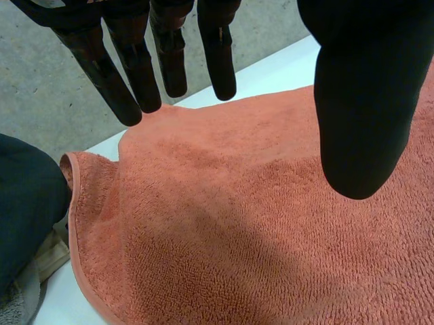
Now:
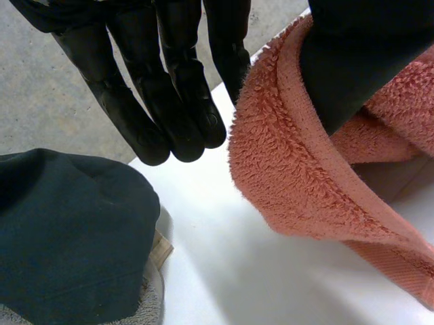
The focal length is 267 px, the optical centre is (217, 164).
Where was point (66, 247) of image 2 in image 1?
out of view
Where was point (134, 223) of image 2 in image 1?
[21, 217]
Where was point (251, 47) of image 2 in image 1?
hidden
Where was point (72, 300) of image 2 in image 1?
out of view
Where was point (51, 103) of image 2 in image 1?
out of view
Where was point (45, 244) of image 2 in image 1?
out of view
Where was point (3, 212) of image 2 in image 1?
out of view
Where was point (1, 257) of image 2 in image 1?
out of view
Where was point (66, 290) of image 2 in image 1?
out of view
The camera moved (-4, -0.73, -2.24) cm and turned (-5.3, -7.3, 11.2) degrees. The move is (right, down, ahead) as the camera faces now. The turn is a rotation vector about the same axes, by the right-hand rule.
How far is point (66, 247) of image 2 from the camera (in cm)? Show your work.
Match in image 1: out of view, so can't triangulate
Estimated depth ≈ 22.4 cm
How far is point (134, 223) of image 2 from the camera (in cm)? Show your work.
Match in image 1: (21, 217)
Lens distortion: small
Corrected for the turn = (21, 217) rotated by (5.3, 7.3, -11.2) degrees = (82, 219)
Shift in x = 82 - 134 = -52 px
Pixels from centre = 82 - 217 = -135 px
Depth = (focal length · move right - pixels from centre · move ahead) / shift = (267 · (-4) - (-135) · (-2.24)) / (-52) = (-1068 - 302.4) / (-52) = -1370.4 / (-52) = 26.4 cm
